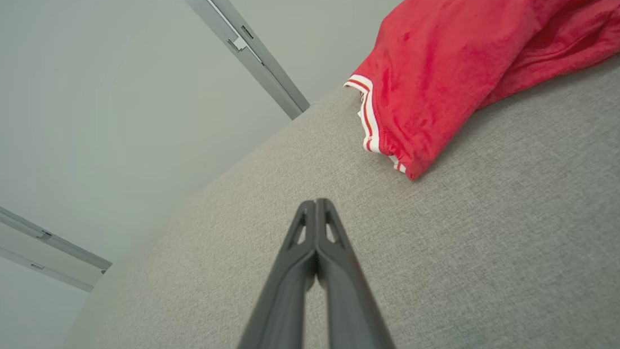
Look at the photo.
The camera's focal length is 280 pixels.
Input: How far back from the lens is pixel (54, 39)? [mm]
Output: About 613 mm.
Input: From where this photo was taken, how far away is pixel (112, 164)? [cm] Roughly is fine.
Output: Depth: 81 cm.
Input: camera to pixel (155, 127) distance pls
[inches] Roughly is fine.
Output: Maybe 30 in.
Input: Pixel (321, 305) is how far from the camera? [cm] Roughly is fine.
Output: Close to 20 cm.
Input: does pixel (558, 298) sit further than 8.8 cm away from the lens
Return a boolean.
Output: True
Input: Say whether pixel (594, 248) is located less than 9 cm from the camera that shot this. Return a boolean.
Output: False
